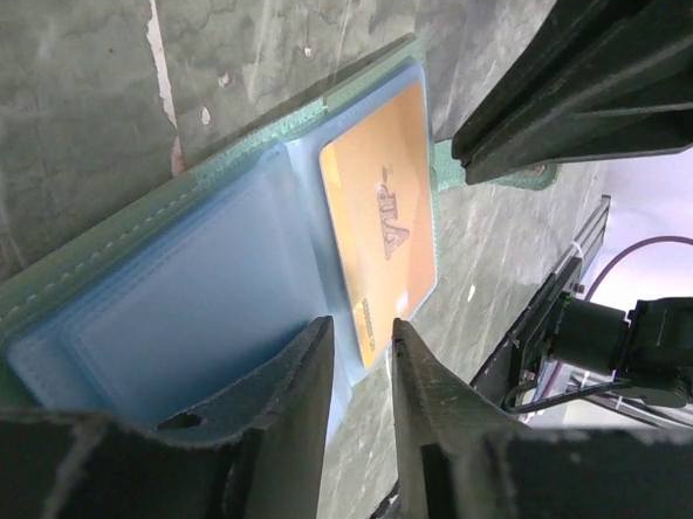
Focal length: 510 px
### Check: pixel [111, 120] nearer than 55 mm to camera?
No.

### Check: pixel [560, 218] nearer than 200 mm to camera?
No.

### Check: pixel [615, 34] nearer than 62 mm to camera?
No.

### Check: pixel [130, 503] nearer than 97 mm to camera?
Yes.

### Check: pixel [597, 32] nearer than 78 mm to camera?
No.

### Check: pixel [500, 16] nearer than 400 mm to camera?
Yes.

